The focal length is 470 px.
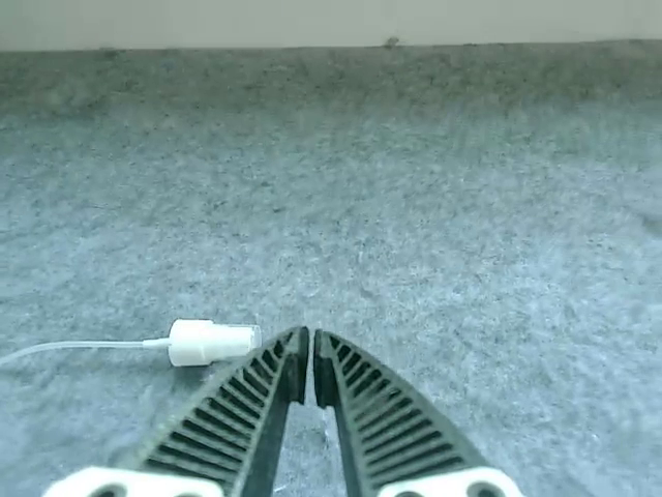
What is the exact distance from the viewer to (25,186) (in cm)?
32.7

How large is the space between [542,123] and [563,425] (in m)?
0.222

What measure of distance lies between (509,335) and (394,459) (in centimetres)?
17.2

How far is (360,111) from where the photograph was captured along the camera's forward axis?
363 millimetres

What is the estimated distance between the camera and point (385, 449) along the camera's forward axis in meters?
0.085

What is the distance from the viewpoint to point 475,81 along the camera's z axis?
0.379 meters

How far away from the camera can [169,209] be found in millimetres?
306

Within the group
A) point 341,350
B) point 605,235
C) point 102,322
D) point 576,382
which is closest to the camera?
point 341,350

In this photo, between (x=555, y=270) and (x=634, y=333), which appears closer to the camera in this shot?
(x=634, y=333)

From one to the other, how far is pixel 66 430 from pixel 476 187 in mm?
264

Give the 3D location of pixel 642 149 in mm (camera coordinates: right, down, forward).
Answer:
(206, -68, 320)

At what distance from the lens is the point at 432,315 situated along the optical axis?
9.68 inches

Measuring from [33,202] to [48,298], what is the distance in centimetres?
8.9

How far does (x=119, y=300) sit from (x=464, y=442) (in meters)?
0.230

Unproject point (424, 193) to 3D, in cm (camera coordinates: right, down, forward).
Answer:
(5.4, -3.7, 30.4)

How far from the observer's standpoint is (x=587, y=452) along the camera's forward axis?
20.1cm

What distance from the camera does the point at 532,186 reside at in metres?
0.302

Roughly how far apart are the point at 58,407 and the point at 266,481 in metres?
0.182

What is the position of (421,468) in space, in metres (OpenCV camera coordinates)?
(0.013, 0.037, 0.080)

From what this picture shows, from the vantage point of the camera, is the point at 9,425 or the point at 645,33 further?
the point at 645,33

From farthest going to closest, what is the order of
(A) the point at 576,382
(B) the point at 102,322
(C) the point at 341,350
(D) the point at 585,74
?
(D) the point at 585,74
(B) the point at 102,322
(A) the point at 576,382
(C) the point at 341,350

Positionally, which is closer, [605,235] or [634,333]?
[634,333]

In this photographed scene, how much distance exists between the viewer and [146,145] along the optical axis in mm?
350
